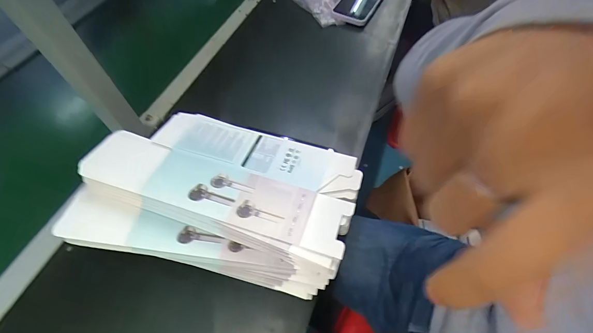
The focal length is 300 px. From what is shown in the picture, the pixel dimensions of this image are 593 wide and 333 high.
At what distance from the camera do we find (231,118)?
0.83m

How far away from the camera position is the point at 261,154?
12.65 inches

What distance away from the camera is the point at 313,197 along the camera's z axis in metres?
0.29

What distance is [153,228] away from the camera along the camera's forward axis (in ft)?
0.97

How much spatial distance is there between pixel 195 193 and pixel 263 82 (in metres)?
0.54

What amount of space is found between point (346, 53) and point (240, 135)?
0.47 m

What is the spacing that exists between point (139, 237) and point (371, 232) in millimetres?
351

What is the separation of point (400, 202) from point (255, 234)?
76.4 centimetres

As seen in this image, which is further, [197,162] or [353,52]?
[353,52]

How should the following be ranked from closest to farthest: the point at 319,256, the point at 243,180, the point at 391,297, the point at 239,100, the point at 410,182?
the point at 319,256
the point at 243,180
the point at 391,297
the point at 239,100
the point at 410,182

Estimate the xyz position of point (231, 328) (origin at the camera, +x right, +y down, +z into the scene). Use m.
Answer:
(-0.068, 0.168, 0.313)

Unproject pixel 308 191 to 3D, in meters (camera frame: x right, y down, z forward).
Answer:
(0.011, 0.024, 0.292)

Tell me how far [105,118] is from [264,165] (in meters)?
0.24

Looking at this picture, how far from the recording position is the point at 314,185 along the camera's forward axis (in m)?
0.30

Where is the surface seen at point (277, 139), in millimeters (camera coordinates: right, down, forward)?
(-21, -30, 336)

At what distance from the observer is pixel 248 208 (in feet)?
0.91

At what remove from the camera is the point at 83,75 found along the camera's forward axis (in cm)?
34.5

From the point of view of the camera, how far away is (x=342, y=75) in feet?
2.65

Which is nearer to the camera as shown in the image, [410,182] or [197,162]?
[197,162]

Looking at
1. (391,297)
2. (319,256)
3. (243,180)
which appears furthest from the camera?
(391,297)

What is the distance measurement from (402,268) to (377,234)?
2.52 inches

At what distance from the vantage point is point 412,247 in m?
0.47
